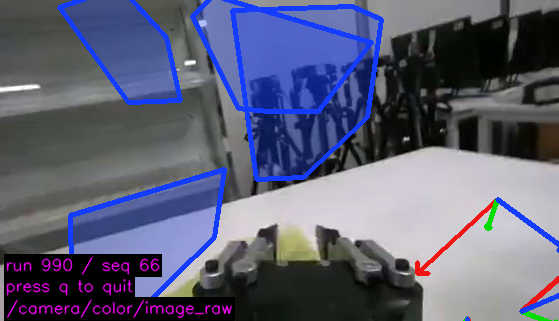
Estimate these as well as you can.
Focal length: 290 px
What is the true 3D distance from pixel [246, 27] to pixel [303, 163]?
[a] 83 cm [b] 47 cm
[a]
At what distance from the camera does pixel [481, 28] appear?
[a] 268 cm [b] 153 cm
[b]
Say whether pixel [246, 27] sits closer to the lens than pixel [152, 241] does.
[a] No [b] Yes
[a]
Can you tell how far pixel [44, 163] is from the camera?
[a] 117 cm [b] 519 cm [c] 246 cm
[a]
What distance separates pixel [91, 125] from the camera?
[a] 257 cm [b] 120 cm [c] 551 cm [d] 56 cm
[b]
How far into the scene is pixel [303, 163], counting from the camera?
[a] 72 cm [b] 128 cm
[b]
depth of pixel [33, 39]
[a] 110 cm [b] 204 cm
[a]
